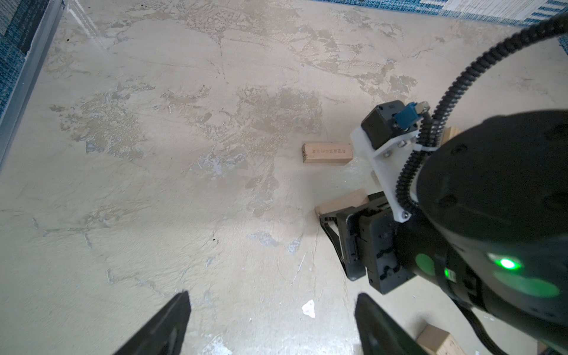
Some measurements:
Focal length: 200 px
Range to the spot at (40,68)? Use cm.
I'd estimate 29.3 cm.
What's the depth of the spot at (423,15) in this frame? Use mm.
Maybe 470 mm.
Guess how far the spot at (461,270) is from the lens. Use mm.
127 mm.
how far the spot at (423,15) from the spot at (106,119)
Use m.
They're about 0.681 m apart.
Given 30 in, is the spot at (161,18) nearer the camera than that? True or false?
true
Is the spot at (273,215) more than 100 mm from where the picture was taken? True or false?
true
